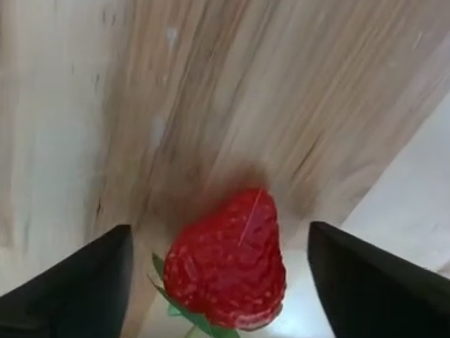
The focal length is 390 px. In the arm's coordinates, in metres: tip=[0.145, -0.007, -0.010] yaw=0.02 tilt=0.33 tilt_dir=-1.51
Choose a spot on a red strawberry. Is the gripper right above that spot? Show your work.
Red strawberry: pixel (223, 262)
Where the gripper would land: (218, 241)
Gap right in the picture ≈ 0.000 m
Gap up in the picture ≈ 0.009 m (as if seen from straight overhead; perspective puts the point's pixel below the landing spot)
Picture right, in the arm's axes = (cos(yaw), sin(yaw)) = (cos(0.02), sin(0.02)) = (1.000, 0.020)
Picture up, in the arm's axes = (-sin(yaw), cos(yaw)) = (-0.020, 1.000)
Move = gap right × picture right + gap up × picture up = 0.000 × (1.000, 0.020) + 0.009 × (-0.020, 1.000) = (0.000, 0.009) m
Goal = tip + move = (0.145, -0.007) + (0.000, 0.009) = (0.145, 0.002) m
Distance to move = √(0.000² + 0.009²) = 0.009 m
Lined up (within 0.02 m)? 0.009 < 0.02, so yes
